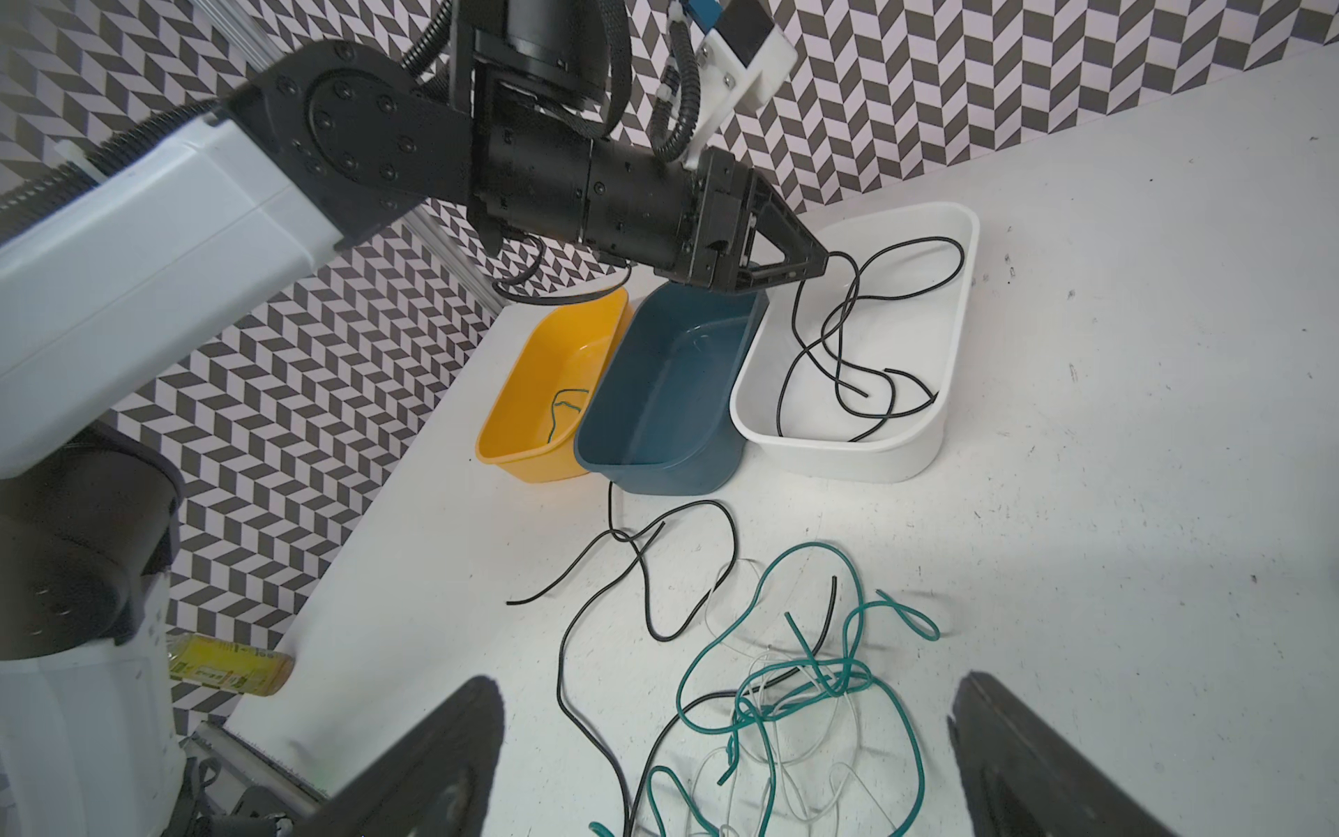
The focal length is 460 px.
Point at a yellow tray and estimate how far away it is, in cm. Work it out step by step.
Pixel: (569, 347)
Endpoints: (524, 481), (575, 304)
Size in pixels = sqrt((575 - 524)^2 + (481 - 304)^2) = 184 px
Actual size ≈ 25.3 cm
Distance from the camera = focal length * actual size / size in pixels = 460 * 25.3 / 184 = 63.2 cm
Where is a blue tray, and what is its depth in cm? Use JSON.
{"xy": [657, 437], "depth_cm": 51.7}
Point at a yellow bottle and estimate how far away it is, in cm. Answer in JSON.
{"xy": [234, 667], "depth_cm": 52.4}
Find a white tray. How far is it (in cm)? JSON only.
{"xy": [904, 335], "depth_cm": 40.0}
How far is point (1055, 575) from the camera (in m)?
0.258
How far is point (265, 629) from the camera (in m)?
0.654
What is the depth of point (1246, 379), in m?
0.269
